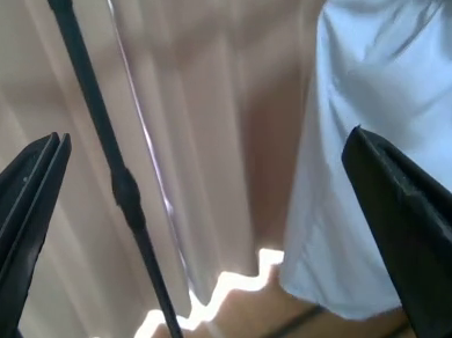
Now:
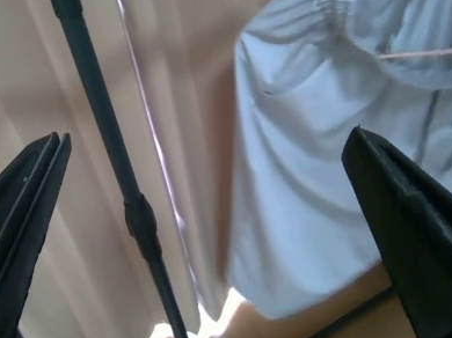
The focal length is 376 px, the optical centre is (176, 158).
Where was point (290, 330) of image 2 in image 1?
[277, 316]
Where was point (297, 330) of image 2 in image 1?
[284, 316]
